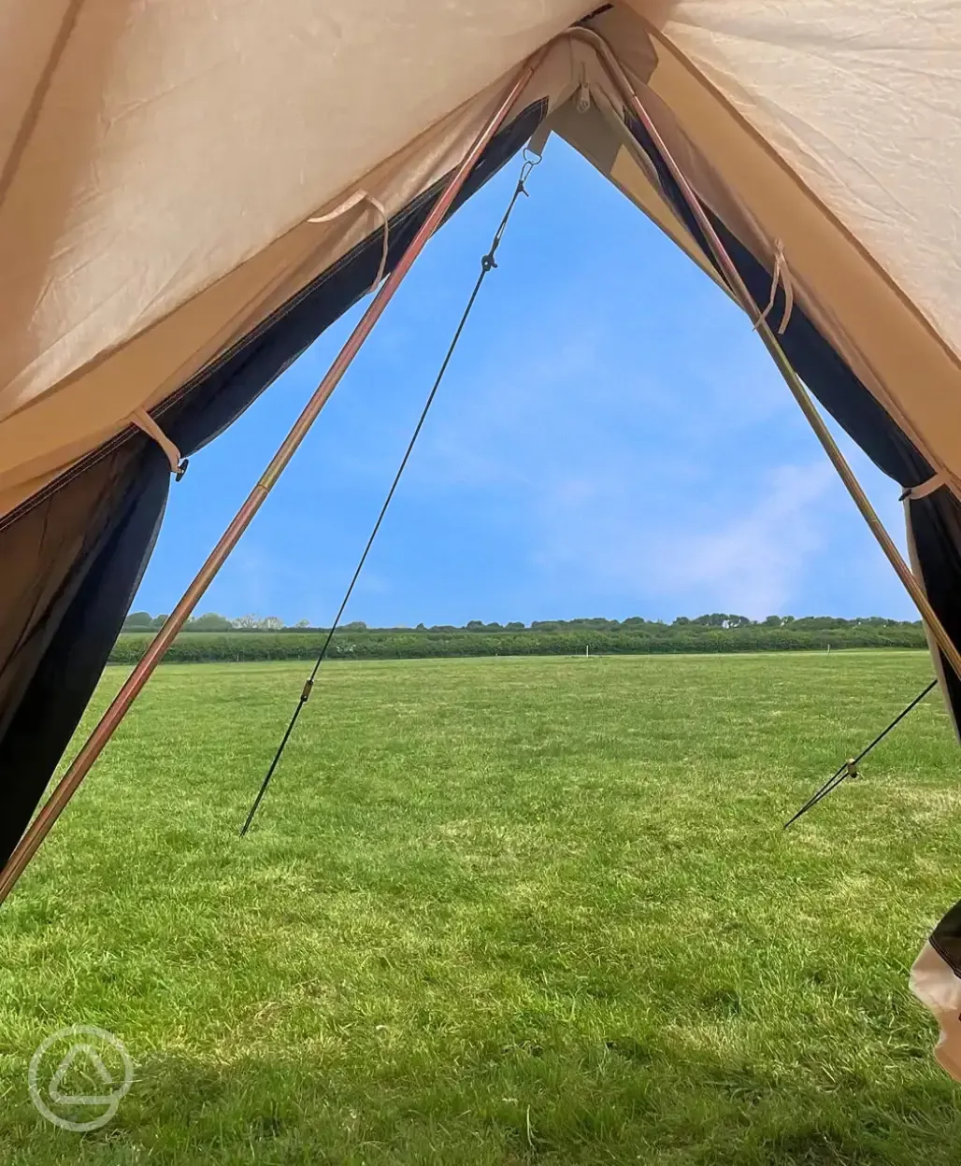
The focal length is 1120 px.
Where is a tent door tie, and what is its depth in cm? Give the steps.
Position in the image: (349, 207)
Opposite edges: (345, 198), (386, 268)
Span in pixels = √((386 − 345)² + (268 − 198)²) = 81 px
Real span ≈ 15.9 cm
Depth = focal length × real span ÷ span in pixels = 1120 × 15.9 ÷ 81 = 219.9 cm
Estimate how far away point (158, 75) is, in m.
1.925
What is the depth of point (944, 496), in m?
2.454
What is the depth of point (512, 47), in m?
2.080
